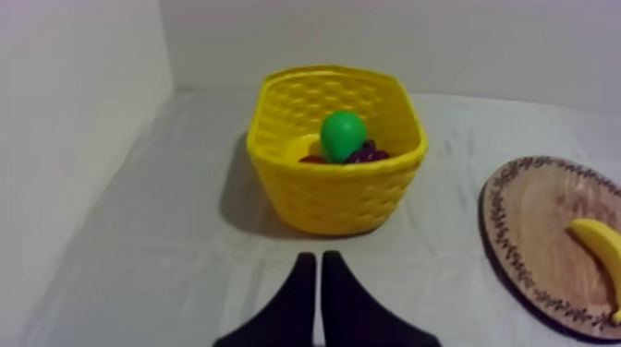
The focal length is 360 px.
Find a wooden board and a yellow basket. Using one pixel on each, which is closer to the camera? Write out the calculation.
Wooden board: at (541, 192), depth: about 42.6 cm
Yellow basket: at (333, 199), depth: about 34.1 cm
Depths: 34.1 < 42.6
Closer: yellow basket
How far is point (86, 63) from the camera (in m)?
0.413
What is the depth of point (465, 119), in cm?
58.5
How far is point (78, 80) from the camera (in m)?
0.399
